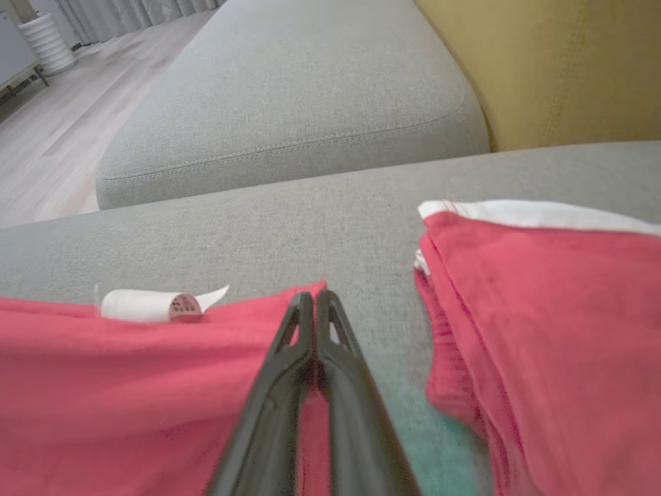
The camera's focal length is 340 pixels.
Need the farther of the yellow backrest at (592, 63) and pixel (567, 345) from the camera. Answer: yellow backrest at (592, 63)
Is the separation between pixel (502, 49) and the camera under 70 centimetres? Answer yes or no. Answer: Yes
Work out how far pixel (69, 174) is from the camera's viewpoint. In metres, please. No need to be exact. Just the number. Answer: 1.28
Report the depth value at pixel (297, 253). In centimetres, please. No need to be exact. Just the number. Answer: 22
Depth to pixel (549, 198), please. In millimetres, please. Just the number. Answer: 238
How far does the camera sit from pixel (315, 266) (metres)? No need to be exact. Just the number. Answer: 0.21
